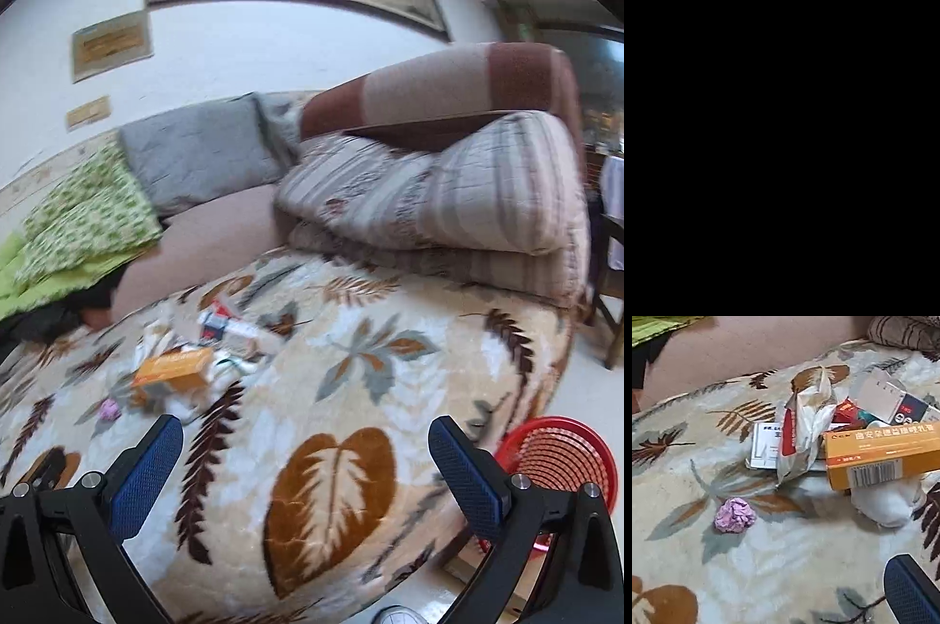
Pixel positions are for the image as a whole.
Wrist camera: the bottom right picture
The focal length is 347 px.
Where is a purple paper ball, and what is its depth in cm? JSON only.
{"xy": [736, 516], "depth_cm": 28.7}
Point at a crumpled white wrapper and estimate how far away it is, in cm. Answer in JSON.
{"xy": [806, 432], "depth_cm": 31.3}
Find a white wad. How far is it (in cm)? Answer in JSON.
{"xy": [885, 505], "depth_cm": 25.0}
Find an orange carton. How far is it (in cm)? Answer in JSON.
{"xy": [890, 454], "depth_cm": 23.7}
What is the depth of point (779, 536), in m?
0.281
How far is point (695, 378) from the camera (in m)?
0.696
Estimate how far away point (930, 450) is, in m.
0.226
